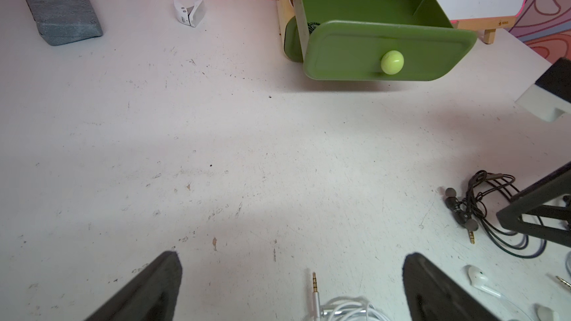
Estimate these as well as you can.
Along the tool's pointing axis, how far past the tip is the top drawer at pixel (367, 9)? Round it. Tell me briefly.
Answer:
Close to 13in.
Find the left/right offset of the light-green knob at pixel (392, 63) relative to the tips of the gripper. Round it. Tell me briefly.
Answer:
Roughly 4in right.
I need to know whether the white clip at pixel (190, 16) is less than 9in from the hand's fingertips. Return a boolean.
Answer:
False
Which way is the top drawer at pixel (367, 9), left or right of the gripper jaws? Tell me briefly.
Answer:
Right for the top drawer at pixel (367, 9).
Tool tip moves 18in along its heading. Still short of the light-green knob at pixel (392, 63) afterwards? Return a boolean.
Answer:
False
